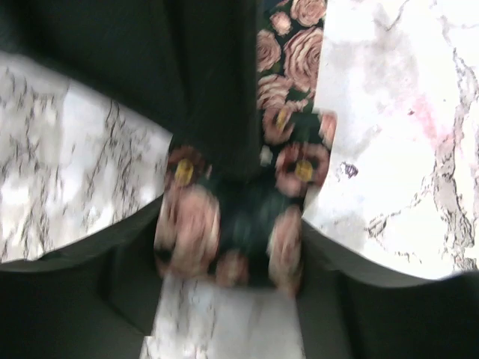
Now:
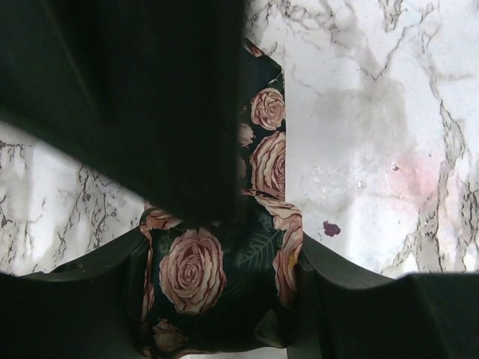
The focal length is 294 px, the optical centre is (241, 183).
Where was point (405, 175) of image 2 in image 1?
[420, 119]
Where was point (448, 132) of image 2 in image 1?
[462, 77]
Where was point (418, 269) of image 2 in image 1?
[436, 209]
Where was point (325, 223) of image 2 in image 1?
[343, 164]
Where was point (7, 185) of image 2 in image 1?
[39, 132]
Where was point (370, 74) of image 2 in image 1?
[383, 25]
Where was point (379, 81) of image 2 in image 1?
[392, 31]
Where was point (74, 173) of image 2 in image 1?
[102, 121]
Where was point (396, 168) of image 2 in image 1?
[411, 112]
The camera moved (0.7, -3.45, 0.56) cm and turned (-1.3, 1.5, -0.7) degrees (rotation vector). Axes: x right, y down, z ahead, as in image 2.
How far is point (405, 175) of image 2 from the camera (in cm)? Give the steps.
Same point in image 1: (420, 119)
Lens distortion: small
Without the rotation = (420, 119) rotated by (1.3, -1.5, 0.7) degrees = (411, 115)
Parallax in y = 115 − 175 = -60 px
Pixels from centre = 115 − 183 = -68 px
Depth = (focal length × move down − pixels from centre × move ahead) / parallax = (294 × (-3.45) − (-68) × 0.56) / (-60) = (-1014.3 − (-38.08)) / (-60) = -976.22 / (-60) = 16.3 cm
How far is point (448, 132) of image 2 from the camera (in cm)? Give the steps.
Same point in image 1: (462, 77)
Lens distortion: small
Without the rotation = (462, 77) rotated by (1.3, -1.5, 0.7) degrees = (453, 74)
Parallax in y = 74 − 132 = -58 px
Pixels from centre = 74 − 183 = -109 px
Depth = (focal length × move down − pixels from centre × move ahead) / parallax = (294 × (-3.45) − (-109) × 0.56) / (-58) = (-1014.3 − (-61.04)) / (-58) = -953.26 / (-58) = 16.4 cm
